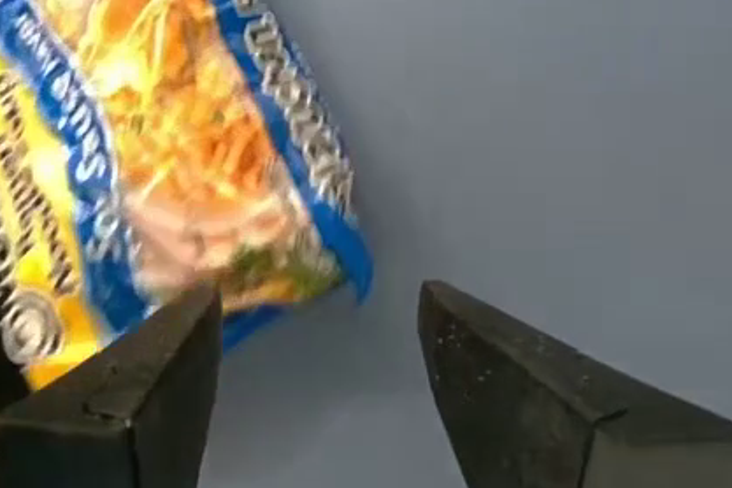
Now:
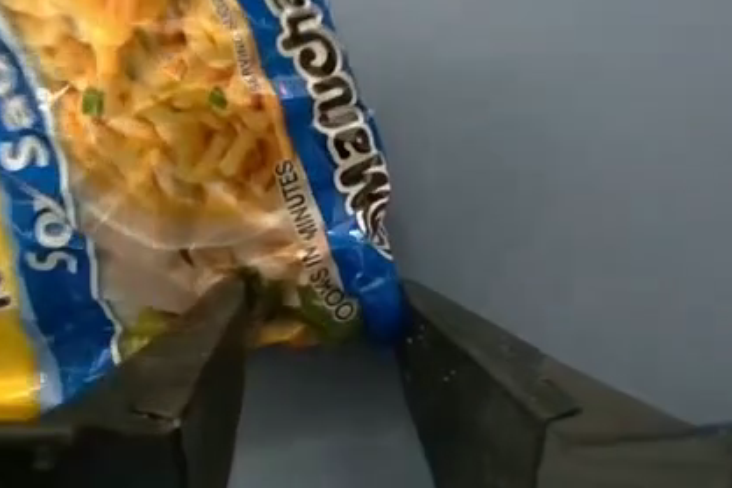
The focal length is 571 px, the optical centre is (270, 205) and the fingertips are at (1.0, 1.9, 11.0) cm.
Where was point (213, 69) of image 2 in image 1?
[215, 98]
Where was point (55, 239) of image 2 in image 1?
[106, 229]
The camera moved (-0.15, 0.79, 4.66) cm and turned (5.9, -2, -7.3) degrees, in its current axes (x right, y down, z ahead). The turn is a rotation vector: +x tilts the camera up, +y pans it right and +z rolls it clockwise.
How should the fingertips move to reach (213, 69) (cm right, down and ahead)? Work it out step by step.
In image 1: (215, 98)
Lens distortion: small
With the camera's turn undone = (215, 98) rotated by (-5.9, 2, 7.3) degrees = (246, 153)
Disparity in y = 153 − 69 = 84 px
Pixels from centre = 153 − 205 = -52 px
Depth = (focal length × move down − pixels from centre × move ahead) ÷ disparity = (571 × 0.79 − (-52) × 4.66) ÷ 84 = (451.09 − (-242.32)) ÷ 84 = 693.41 ÷ 84 = 8.3 cm
Right of the camera = (x − centre x) × depth ÷ focal length = (213 − 270) × 8.3 ÷ 571 = -0.8 cm
Down from the camera = (y − centre y) × depth ÷ focal length = (69 − 205) × 8.3 ÷ 571 = -2.0 cm
Offset = (right, down, depth) − fingertips = (-0.8, -2.0, 8.3) − (1.0, 1.9, 11.0) = (-1.8, -3.9, -2.7) cm
Is that point where the fingertips would close? no
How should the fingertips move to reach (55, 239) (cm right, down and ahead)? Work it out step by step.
In image 1: (106, 229)
Lens distortion: small
With the camera's turn undone = (106, 229) rotated by (-5.9, 2, 7.3) degrees = (121, 268)
Disparity in x = 121 − 55 = 66 px
Pixels from centre = 121 − 270 = -149 px
Depth = (focal length × move right − pixels from centre × move ahead) ÷ disparity = (571 × (-0.15) − (-149) × 4.66) ÷ 66 = (-85.65 − (-694.34)) ÷ 66 = 608.69 ÷ 66 = 9.2 cm
Right of the camera = (x − centre x) × depth ÷ focal length = (55 − 270) × 9.2 ÷ 571 = -3.5 cm
Down from the camera = (y − centre y) × depth ÷ focal length = (239 − 205) × 9.2 ÷ 571 = 0.5 cm
Offset = (right, down, depth) − fingertips = (-3.5, 0.5, 9.2) − (1.0, 1.9, 11.0) = (-4.5, -1.4, -1.8) cm
Is that point where the fingertips would close? no
